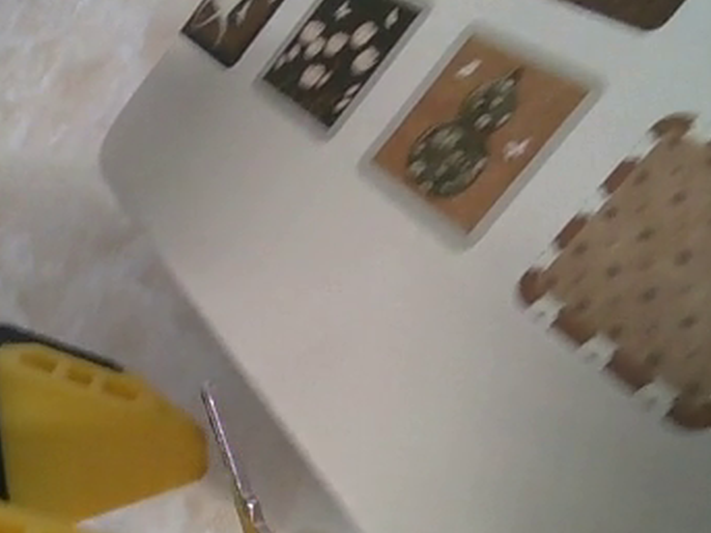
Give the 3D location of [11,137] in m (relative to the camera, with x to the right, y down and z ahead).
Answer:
(-0.212, -0.079, 0.489)

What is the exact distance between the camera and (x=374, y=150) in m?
0.175

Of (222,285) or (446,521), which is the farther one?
(222,285)

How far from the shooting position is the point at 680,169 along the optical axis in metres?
0.133

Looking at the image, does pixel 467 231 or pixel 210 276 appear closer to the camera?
pixel 467 231

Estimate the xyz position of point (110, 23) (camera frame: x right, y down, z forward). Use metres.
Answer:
(-0.143, -0.141, 0.471)

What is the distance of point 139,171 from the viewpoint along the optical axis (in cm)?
22.7

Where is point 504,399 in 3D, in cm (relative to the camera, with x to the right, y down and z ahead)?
(2.4, 2.2, 13.3)

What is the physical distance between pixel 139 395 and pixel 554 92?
0.136m

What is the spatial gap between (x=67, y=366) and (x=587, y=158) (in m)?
0.148

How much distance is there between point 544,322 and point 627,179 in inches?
1.05

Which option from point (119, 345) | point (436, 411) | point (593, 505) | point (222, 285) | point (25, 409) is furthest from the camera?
point (119, 345)

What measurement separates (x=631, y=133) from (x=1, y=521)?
13.3cm

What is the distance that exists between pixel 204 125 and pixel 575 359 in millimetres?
126

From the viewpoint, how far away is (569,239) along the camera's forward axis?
13.9 cm

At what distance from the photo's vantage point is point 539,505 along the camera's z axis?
0.402 feet

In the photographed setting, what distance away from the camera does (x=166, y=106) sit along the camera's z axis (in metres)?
0.231

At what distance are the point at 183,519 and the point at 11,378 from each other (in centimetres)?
9.6

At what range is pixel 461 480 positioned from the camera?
0.132m

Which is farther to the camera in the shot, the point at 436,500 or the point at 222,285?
the point at 222,285

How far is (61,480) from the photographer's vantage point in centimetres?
21.8

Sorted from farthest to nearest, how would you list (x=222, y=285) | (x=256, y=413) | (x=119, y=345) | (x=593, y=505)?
(x=119, y=345), (x=256, y=413), (x=222, y=285), (x=593, y=505)

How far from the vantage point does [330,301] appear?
165mm
